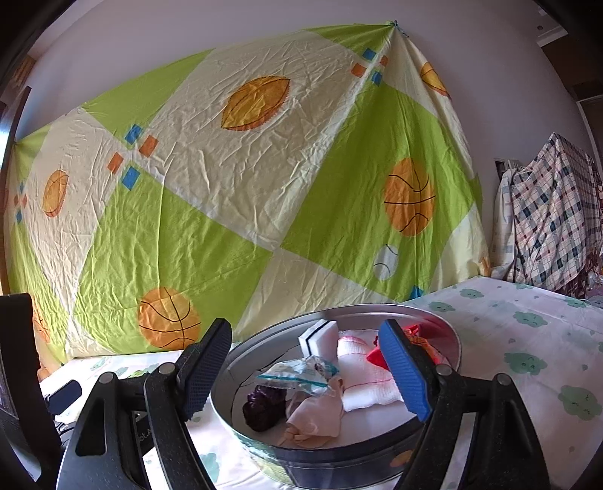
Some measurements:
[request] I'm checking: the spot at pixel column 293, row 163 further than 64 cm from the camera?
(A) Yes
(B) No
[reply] B
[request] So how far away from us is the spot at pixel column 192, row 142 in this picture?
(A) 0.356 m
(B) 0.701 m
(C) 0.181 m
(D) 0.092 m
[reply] A
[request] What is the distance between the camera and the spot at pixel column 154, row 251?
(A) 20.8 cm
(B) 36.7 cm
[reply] B
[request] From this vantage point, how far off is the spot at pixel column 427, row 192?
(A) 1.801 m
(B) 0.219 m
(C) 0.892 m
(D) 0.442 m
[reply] D
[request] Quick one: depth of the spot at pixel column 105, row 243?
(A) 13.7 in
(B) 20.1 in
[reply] A
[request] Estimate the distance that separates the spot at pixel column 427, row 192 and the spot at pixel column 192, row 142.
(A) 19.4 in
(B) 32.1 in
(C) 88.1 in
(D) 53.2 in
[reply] A
